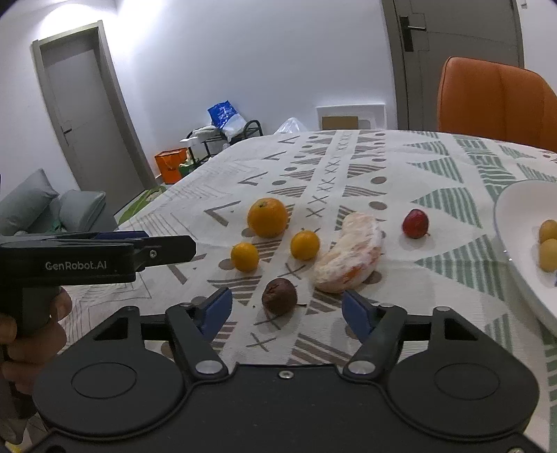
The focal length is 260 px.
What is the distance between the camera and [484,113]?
0.484 m

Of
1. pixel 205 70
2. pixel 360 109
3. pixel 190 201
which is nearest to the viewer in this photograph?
pixel 190 201

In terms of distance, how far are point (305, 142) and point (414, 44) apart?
1317 millimetres

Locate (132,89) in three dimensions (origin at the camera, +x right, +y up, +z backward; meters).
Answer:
(-1.560, 1.422, -2.015)

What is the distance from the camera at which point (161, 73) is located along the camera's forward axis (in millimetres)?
1822

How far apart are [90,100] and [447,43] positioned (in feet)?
9.482

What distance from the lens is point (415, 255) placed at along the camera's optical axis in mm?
190

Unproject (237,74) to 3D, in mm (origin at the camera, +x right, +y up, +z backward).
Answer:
(-359, 1141, -1646)

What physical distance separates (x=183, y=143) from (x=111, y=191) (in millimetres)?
1003

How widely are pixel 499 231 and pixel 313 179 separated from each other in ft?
0.750

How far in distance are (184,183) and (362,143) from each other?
1.009ft

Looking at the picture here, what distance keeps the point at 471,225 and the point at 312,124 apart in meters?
1.658

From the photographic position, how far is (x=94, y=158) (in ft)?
6.262

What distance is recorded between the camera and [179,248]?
6.35 inches

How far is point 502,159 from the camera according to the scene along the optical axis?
0.910 feet

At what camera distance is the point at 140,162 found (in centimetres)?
236.3

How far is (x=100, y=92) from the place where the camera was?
5.870ft

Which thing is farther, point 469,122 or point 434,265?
point 469,122

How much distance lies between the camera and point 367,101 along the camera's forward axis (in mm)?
1446

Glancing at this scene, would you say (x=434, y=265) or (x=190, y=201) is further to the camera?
(x=190, y=201)

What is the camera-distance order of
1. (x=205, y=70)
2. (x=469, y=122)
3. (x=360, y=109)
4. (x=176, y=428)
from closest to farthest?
(x=176, y=428) → (x=469, y=122) → (x=360, y=109) → (x=205, y=70)

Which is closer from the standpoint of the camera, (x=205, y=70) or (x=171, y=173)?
(x=205, y=70)

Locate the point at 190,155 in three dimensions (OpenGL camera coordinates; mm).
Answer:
(-822, 632, -2055)
